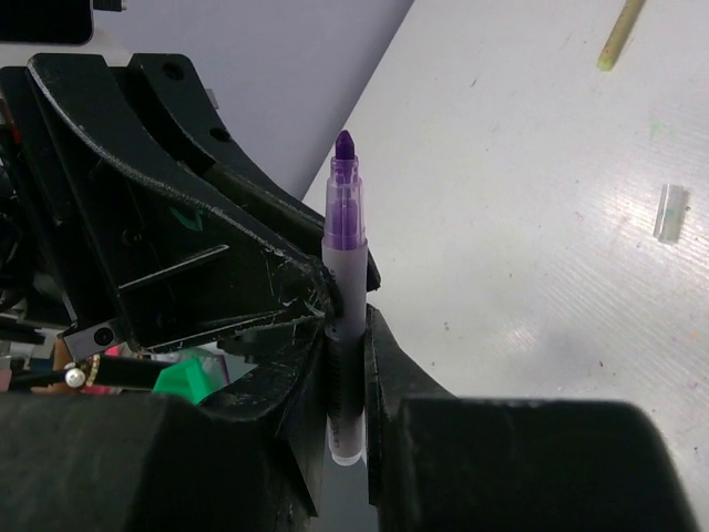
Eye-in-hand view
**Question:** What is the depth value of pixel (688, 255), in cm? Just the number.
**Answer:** 29.8

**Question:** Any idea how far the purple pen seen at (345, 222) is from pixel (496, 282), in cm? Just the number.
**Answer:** 33.9

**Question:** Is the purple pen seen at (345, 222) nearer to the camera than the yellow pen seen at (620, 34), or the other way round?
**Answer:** purple pen

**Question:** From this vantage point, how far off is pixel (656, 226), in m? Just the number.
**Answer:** 0.318

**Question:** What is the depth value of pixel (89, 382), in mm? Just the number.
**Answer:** 834

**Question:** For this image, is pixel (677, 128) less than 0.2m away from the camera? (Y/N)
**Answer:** N.

